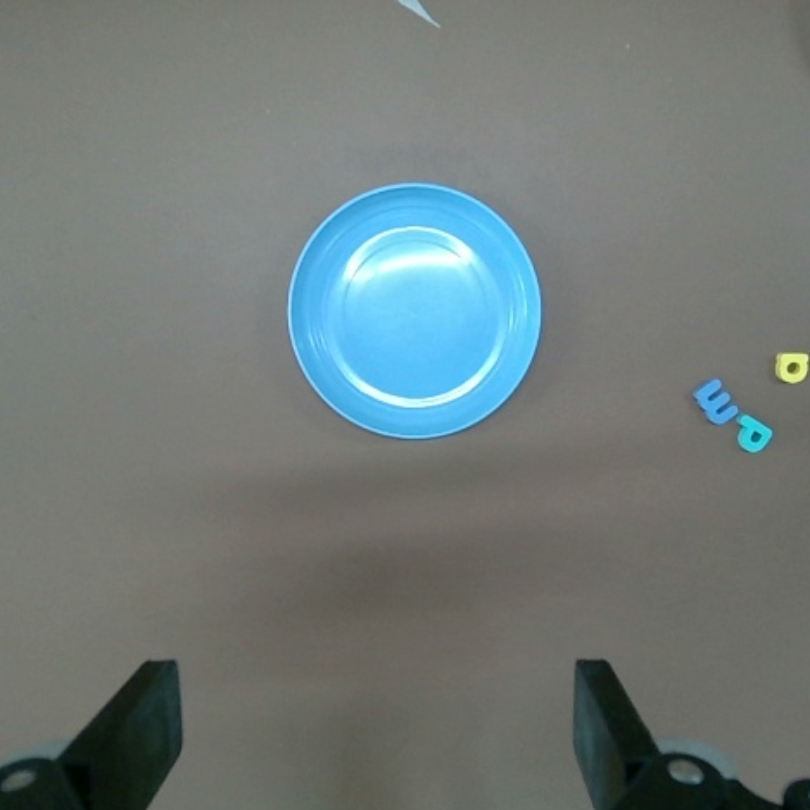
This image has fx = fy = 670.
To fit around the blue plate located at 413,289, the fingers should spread 0.196 m.
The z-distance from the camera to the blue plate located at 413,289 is 0.536 m.
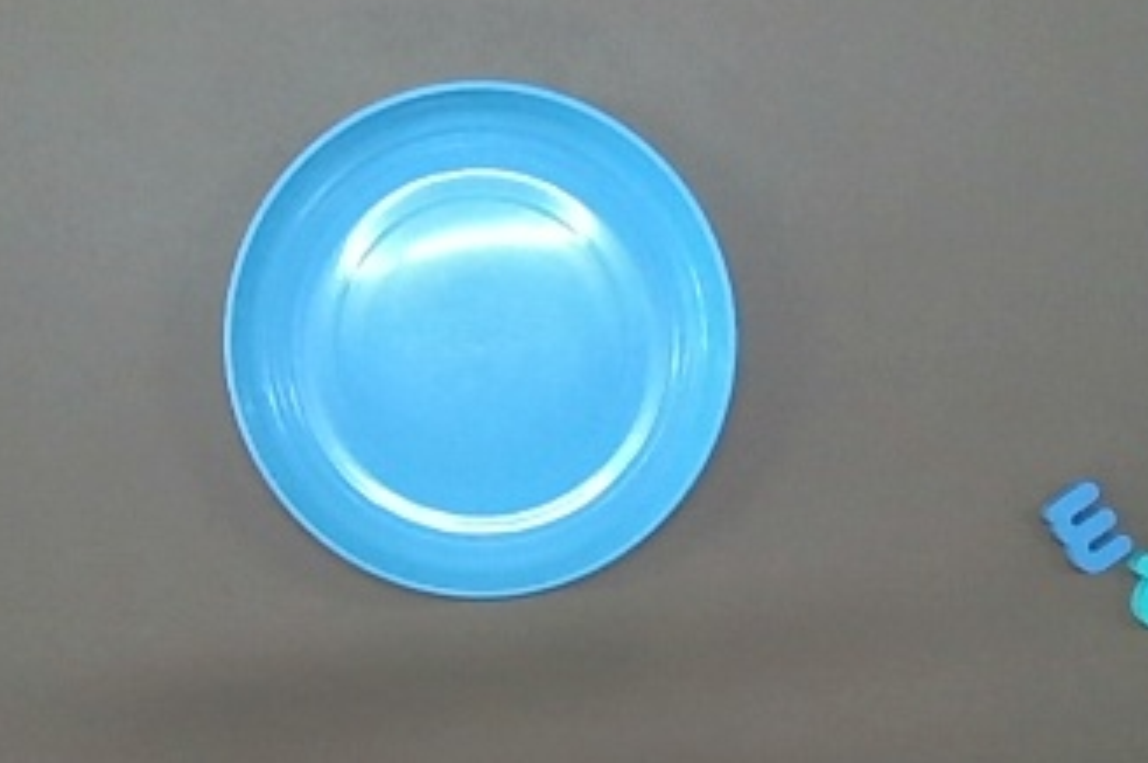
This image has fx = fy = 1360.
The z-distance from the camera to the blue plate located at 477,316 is 0.538 m.
